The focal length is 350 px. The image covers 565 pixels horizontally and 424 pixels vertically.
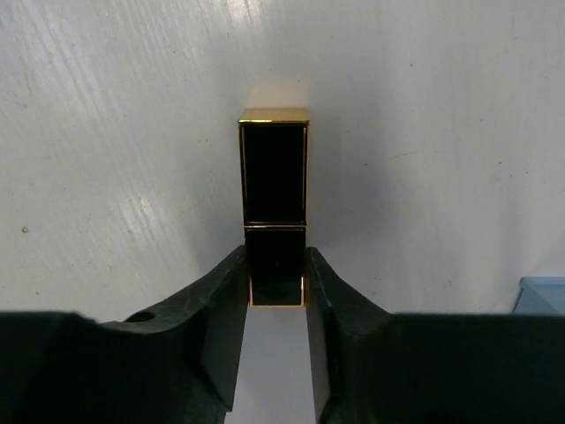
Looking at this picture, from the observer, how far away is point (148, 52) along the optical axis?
0.383 ft

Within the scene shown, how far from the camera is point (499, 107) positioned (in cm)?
13.1

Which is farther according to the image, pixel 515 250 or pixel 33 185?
pixel 515 250

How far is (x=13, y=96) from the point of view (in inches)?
4.74

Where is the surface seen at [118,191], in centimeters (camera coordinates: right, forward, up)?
(-6.8, 13.7, 0.7)

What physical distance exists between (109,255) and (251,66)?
0.328ft

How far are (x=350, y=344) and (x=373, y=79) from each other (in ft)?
0.34

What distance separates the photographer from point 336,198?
0.14 metres

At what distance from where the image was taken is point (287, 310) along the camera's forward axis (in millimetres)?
168

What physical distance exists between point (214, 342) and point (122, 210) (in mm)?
86

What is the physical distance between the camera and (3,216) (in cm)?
14.0

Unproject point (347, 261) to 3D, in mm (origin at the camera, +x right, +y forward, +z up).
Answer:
(26, 157, -23)

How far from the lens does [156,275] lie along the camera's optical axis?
0.509ft

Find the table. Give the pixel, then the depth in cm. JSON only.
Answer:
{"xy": [106, 132], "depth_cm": 12.7}

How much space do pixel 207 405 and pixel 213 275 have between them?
0.125 feet

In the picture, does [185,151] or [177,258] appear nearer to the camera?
[185,151]

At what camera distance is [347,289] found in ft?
0.31
